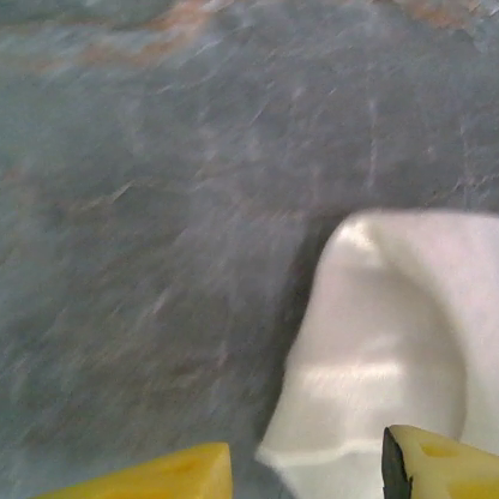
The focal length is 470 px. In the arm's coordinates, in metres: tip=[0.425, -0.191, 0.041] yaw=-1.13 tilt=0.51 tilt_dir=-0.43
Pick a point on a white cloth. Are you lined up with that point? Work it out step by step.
White cloth: pixel (478, 359)
Where the gripper would land: (265, 404)
Offset right in the picture ~ 0.059 m
Offset up in the picture ~ 0.005 m
Picture right, in the arm's axes = (cos(yaw), sin(yaw)) = (cos(-1.13), sin(-1.13)) = (0.427, -0.904)
Picture up, in the arm's axes = (-sin(yaw), cos(yaw)) = (0.904, 0.427)
Move = offset right * picture right + offset up * picture up = 0.059 * (0.427, -0.904) + 0.005 * (0.904, 0.427) = (0.030, -0.051) m
Target = tip + move = (0.425, -0.191) + (0.030, -0.051) = (0.455, -0.242) m
Length of the move = sqrt(0.030**2 + (-0.051)**2) = 0.059 m
Lined up (within 0.02 m)? 0.059 >= 0.02, so no
